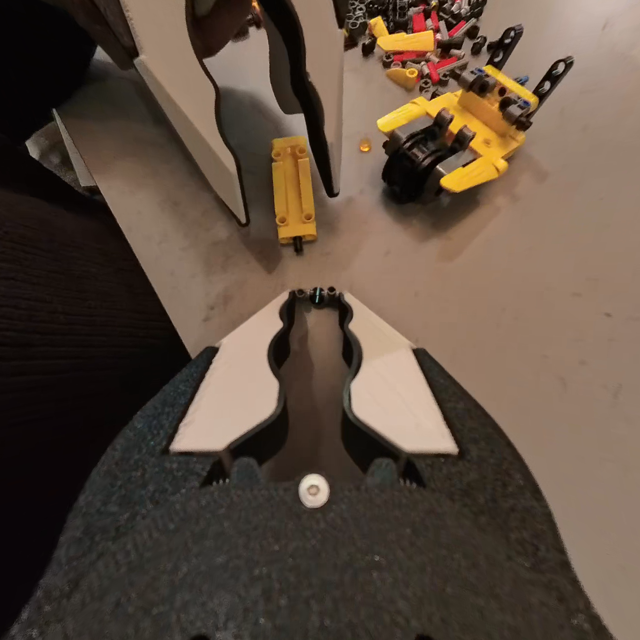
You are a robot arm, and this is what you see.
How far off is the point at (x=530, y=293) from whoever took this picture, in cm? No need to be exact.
The point at (x=530, y=293) sits about 15 centimeters away.
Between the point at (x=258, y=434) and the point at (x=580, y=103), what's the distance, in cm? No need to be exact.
Somewhere around 27 centimeters.
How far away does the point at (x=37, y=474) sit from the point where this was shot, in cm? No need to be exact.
About 11 centimeters.
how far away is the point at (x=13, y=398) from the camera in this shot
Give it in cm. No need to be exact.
Close to 10 centimeters.
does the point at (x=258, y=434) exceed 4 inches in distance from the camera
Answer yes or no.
no
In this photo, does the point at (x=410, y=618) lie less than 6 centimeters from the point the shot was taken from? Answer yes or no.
yes
